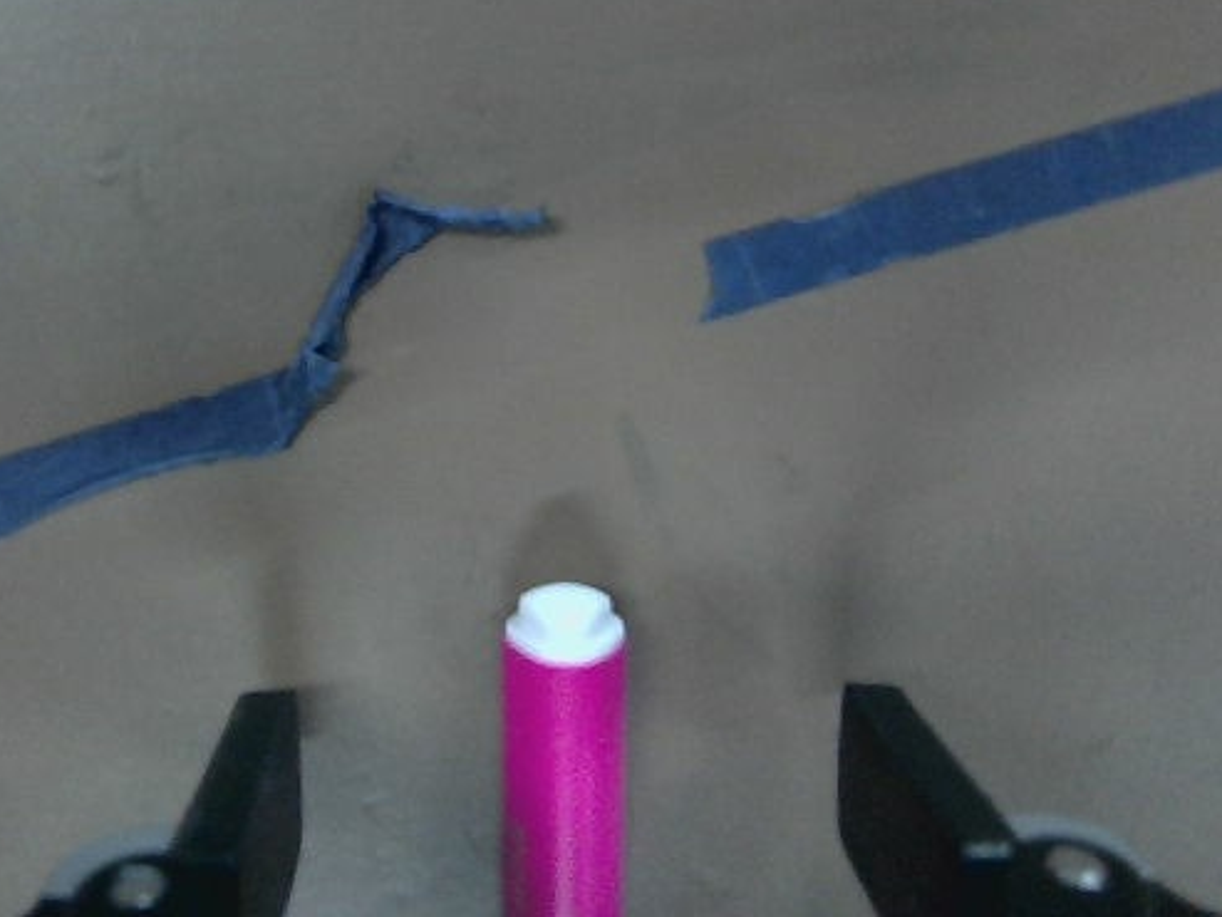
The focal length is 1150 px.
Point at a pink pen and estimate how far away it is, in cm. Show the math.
Location: (563, 767)
Endpoints: (504, 749), (625, 749)
Apparent size = 625 - 504 = 121 px
Physical size: about 1.6 cm
Depth = focal length * physical size / apparent size = 1150 * 1.6 / 121 = 15.2 cm
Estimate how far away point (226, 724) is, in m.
0.153
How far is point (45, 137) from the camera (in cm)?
14.1
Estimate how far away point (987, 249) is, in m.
0.150
